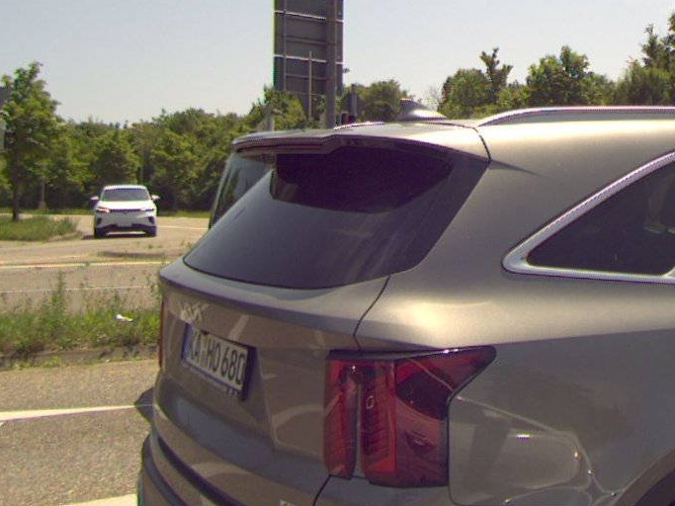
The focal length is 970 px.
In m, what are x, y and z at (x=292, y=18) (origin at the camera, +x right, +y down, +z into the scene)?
(-1.21, -6.31, 27.08)

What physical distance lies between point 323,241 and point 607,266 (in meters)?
0.68

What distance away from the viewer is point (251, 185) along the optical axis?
8.09 ft

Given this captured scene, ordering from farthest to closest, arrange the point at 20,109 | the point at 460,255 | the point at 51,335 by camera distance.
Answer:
the point at 20,109, the point at 51,335, the point at 460,255

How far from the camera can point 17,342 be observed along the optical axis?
793cm

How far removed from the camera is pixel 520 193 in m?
2.30

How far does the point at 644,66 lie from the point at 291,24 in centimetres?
3727

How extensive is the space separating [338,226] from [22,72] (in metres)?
41.5

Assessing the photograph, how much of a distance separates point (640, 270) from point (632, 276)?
9 centimetres

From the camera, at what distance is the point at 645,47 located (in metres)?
62.6

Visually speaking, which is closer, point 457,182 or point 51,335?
point 457,182

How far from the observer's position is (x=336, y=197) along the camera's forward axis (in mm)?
2254

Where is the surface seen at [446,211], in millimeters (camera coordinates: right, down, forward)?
(257, -92, 2233)

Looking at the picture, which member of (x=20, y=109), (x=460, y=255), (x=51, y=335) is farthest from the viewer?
(x=20, y=109)

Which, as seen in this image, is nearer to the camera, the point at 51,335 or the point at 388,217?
the point at 388,217

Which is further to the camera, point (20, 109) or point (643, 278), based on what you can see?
point (20, 109)

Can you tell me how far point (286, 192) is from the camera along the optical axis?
2.40 meters

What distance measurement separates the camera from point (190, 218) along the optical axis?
251 cm

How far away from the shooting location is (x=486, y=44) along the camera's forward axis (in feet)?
224

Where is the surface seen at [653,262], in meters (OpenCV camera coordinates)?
(0.81, 0.02, 2.41)

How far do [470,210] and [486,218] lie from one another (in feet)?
0.22

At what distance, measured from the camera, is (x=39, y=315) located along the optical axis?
8.05 meters

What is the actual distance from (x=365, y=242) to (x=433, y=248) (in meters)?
0.18
